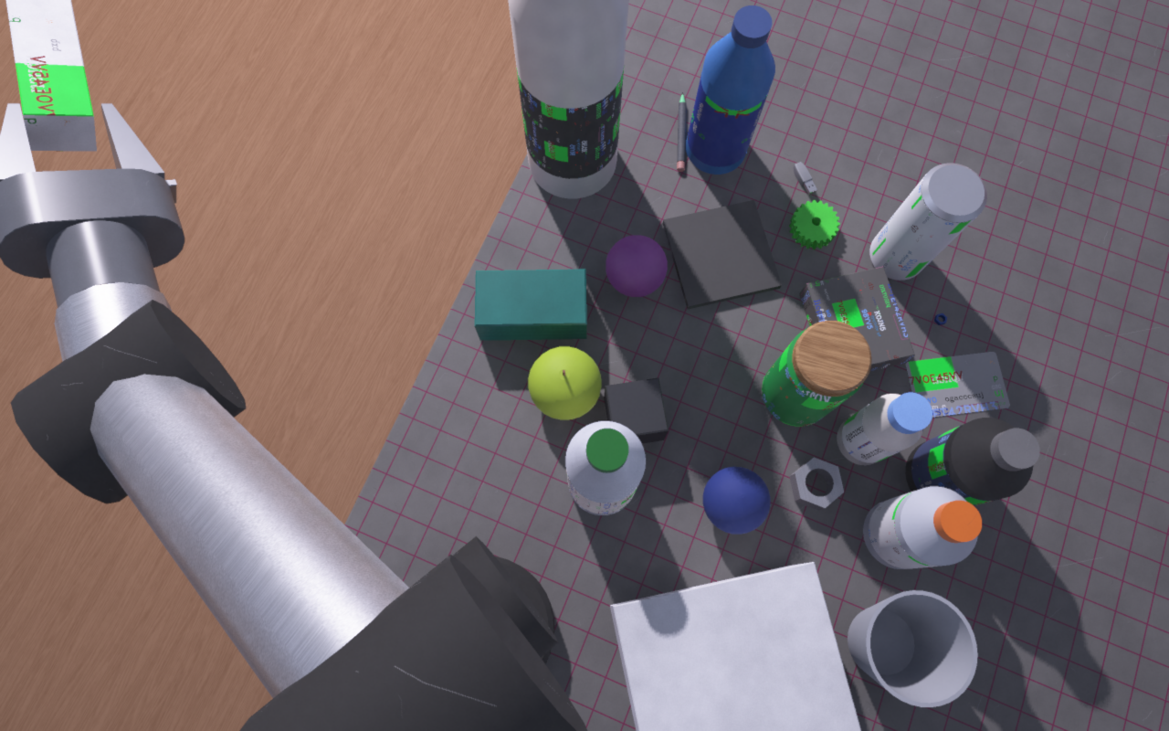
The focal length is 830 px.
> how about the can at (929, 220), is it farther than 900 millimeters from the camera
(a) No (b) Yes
(a) No
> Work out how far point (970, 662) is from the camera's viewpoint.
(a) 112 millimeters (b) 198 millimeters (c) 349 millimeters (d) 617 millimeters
(d) 617 millimeters
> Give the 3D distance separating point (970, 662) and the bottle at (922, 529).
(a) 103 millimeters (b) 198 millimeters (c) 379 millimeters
(a) 103 millimeters
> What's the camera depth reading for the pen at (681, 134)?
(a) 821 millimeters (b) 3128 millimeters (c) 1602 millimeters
(a) 821 millimeters
